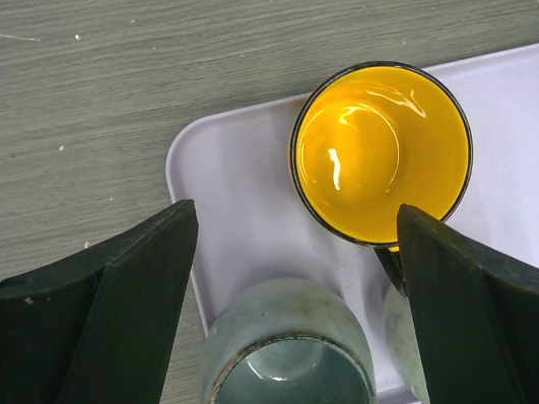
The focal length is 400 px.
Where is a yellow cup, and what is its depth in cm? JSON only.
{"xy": [381, 141], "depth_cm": 26.3}
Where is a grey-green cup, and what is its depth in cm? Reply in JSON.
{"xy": [288, 366], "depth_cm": 25.1}
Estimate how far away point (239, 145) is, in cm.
26.4
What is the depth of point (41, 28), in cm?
25.3
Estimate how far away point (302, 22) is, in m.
0.269
